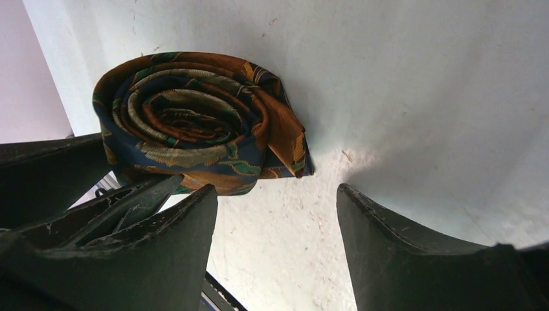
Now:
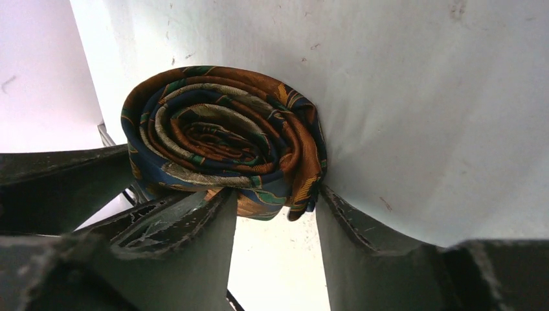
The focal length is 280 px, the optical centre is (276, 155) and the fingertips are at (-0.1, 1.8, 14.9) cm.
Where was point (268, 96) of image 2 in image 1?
[235, 74]
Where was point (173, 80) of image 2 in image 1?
[142, 67]
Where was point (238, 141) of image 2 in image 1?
[210, 122]
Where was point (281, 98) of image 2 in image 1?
[247, 75]
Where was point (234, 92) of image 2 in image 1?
[202, 74]
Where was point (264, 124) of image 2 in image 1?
[234, 100]
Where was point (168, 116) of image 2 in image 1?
[140, 102]
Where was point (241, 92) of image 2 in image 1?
[208, 74]
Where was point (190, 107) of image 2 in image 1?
[161, 93]
